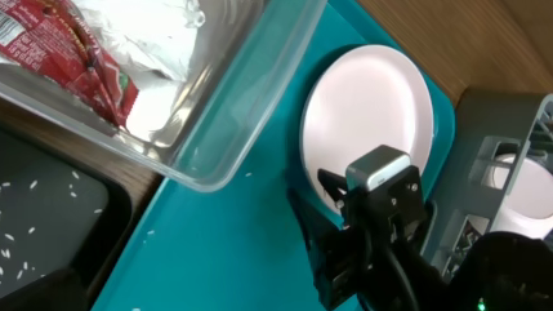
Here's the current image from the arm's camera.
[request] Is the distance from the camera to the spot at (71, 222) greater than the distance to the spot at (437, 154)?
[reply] no
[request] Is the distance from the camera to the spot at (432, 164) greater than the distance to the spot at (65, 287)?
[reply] yes
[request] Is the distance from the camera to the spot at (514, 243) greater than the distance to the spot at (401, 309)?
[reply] no
